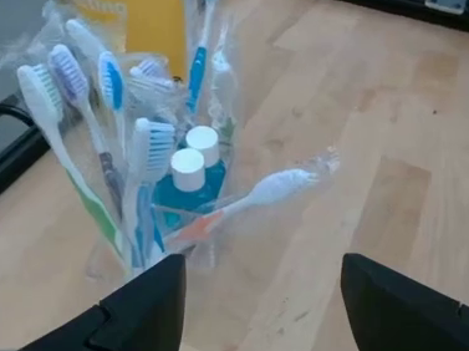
* **the toothbrush seen at [74, 81] left-right relation to gripper:** left
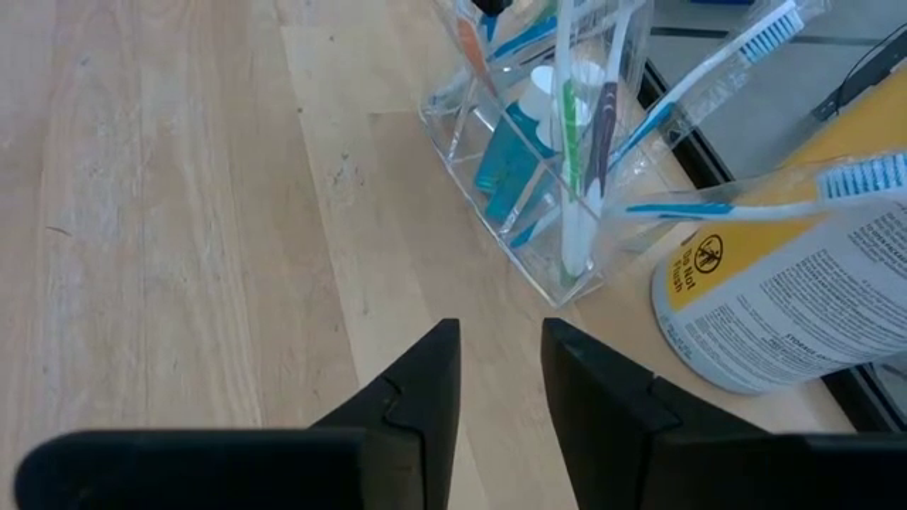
* **the toothbrush seen at [773, 30] left-right relation to gripper:** right
